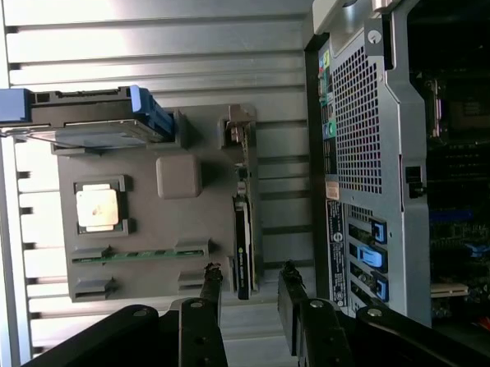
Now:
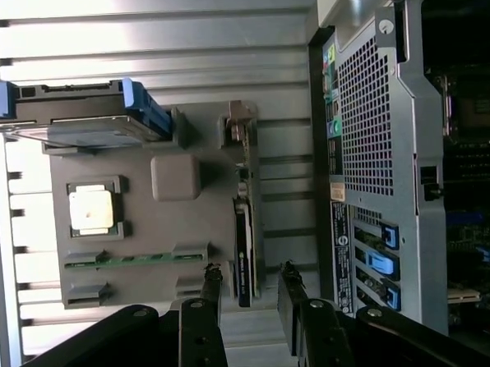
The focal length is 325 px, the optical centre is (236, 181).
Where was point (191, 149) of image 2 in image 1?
[193, 150]
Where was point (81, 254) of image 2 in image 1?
[88, 250]
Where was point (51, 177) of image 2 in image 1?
[59, 177]
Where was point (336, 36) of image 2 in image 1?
[331, 42]
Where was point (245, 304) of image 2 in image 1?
[244, 296]
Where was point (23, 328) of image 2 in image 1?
[32, 321]
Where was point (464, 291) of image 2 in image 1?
[454, 285]
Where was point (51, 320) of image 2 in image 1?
[59, 313]
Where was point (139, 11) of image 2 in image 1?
[141, 18]
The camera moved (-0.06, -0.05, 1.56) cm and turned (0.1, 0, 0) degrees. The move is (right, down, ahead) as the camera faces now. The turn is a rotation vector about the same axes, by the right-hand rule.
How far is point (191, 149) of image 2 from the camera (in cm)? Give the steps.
Match in image 1: (193, 150)
Lens distortion: small
Without the rotation = (193, 150) rotated by (-0.1, 0, 0) degrees = (193, 151)
Disparity in x = 193 - 191 = 2 px, too small to triangulate
Depth by eye ≈ 34.1 cm
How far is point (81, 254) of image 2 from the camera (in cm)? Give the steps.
Match in image 1: (88, 250)
Lens distortion: small
Without the rotation = (88, 250) rotated by (-0.1, 0, 0) degrees = (88, 251)
Disparity in x = 88 - 81 = 7 px, too small to triangulate
Depth by eye ≈ 32.6 cm
